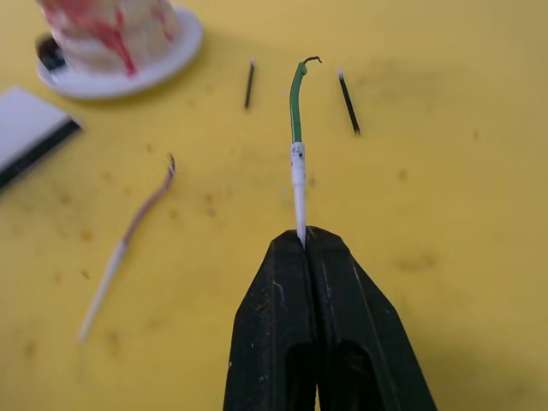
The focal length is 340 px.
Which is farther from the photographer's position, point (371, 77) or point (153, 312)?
point (371, 77)

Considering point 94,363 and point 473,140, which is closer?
point 94,363

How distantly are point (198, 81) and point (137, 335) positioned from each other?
16.5 centimetres

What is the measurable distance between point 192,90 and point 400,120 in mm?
135

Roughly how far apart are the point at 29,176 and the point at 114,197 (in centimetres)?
5.7

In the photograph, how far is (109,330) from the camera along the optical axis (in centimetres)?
14.2

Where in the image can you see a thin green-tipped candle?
(294,128)

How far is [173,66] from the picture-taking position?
224mm

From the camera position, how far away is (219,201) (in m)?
0.176

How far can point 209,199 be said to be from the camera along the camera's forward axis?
177 millimetres

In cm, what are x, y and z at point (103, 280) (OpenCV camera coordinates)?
(-8.0, 3.6, 15.5)

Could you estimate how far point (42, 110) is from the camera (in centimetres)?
21.5

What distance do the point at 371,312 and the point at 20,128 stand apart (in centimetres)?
23.6

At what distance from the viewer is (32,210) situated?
17.8 cm

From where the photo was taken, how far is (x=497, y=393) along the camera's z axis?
0.397 feet

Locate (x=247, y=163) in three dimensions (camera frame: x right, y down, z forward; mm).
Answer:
(-16, -21, 188)

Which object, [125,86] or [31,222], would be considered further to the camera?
[125,86]

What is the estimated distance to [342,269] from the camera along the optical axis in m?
0.074
